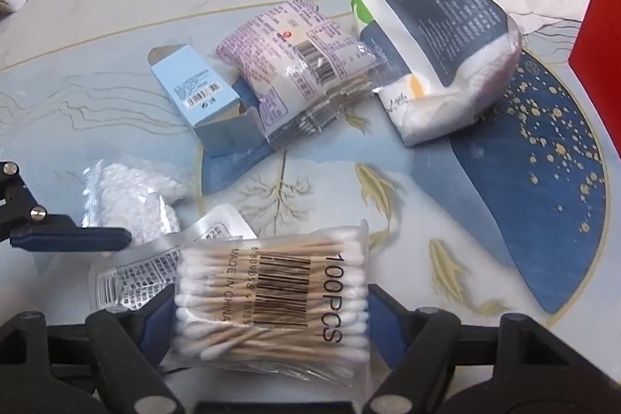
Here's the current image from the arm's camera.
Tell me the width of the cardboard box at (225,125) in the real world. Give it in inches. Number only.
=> 1.2
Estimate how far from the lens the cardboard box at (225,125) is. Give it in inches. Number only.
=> 8.3
